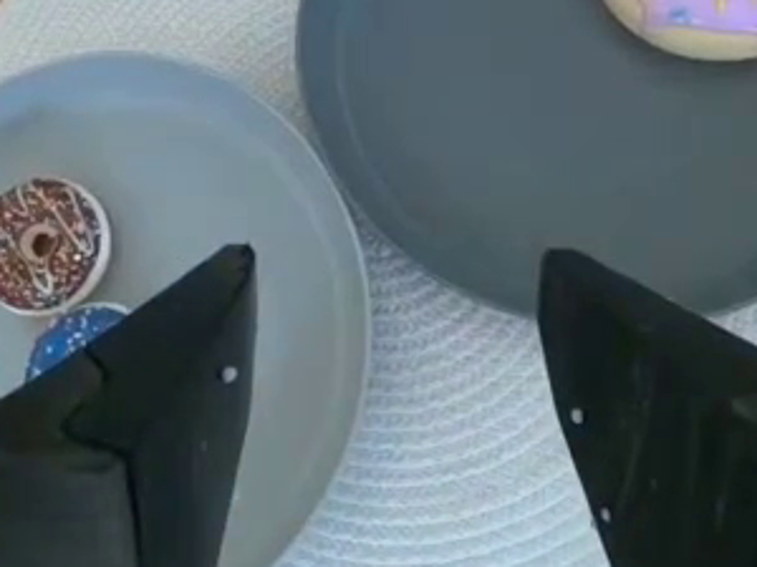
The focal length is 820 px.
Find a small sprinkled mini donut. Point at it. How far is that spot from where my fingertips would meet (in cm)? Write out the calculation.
Where the fingertips would meet: pixel (408, 309), depth ≈ 10.9 cm
Small sprinkled mini donut: pixel (44, 225), depth ≈ 28.5 cm
Ahead = object depth − fingertip depth = 28.5 − 10.9 = 17.6 cm
Right of the fingertips ≈ -10.9 cm
Down from the fingertips ≈ 0.1 cm
Distance = √(ahead² + right² + down²) = √(17.6² + (-10.9)² + 0.1²) = 20.7 cm
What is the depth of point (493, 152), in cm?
27.6
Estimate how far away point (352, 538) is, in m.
0.256
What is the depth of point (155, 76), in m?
0.294
